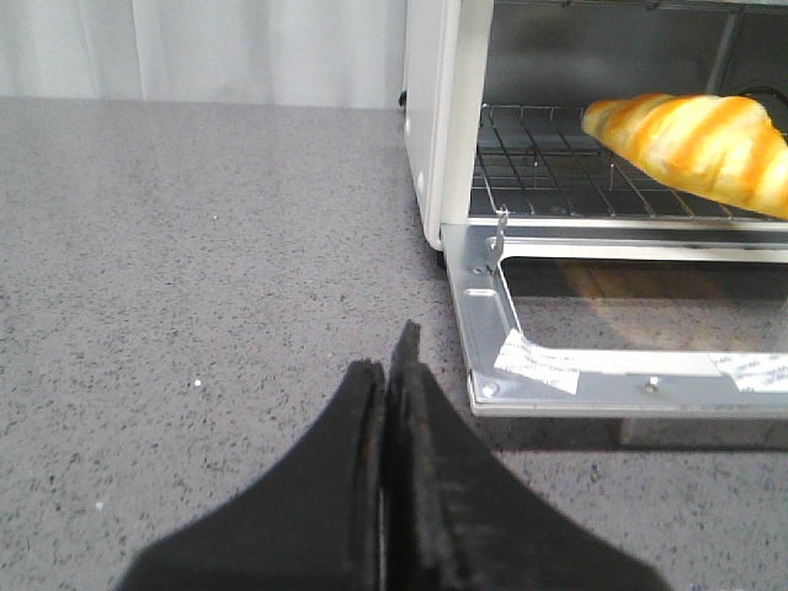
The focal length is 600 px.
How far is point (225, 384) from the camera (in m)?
0.316
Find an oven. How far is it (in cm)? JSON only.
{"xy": [617, 294], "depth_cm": 40.4}
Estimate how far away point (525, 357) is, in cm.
29.0
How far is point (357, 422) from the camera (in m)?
0.092
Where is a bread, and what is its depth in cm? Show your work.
Location: (709, 147)
Edges: (679, 189), (704, 95)
Apparent size = sqrt((704 - 679)**2 + (189 - 95)**2) = 97 px
Physical size ~ 6.2 cm
Distance = focal length * physical size / apparent size = 600 * 6.2 / 97 = 38.4 cm
